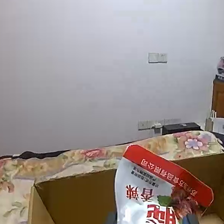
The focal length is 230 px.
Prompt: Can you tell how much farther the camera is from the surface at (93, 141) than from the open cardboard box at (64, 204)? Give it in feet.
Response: 6 ft

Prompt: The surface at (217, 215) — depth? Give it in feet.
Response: 1 ft

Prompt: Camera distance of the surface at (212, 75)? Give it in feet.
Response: 7 ft

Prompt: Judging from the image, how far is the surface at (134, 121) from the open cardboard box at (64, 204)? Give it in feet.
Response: 6 ft

